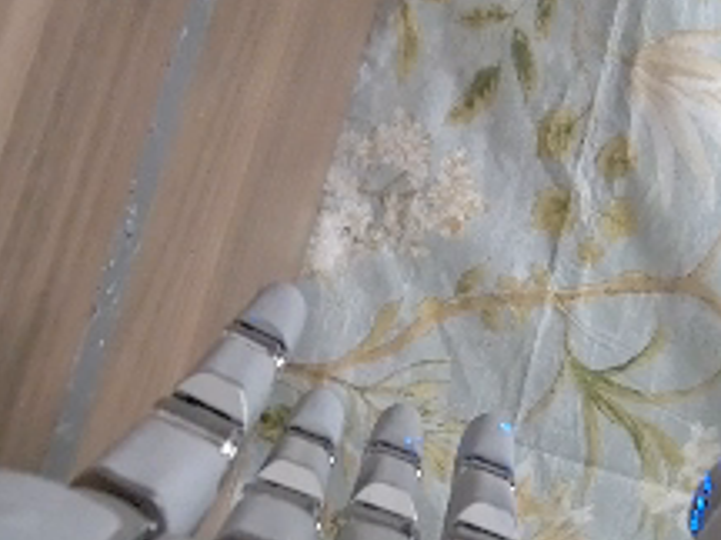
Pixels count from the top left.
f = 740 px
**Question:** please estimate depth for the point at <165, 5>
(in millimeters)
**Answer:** 245mm.

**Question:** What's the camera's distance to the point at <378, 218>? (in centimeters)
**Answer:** 52.3cm.

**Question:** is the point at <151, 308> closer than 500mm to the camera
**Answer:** Yes.

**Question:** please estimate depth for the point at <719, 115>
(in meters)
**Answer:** 0.505m.

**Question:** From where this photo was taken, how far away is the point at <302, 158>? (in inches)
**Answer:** 17.8in.

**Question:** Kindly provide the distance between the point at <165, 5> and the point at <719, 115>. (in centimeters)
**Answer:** 39.8cm.

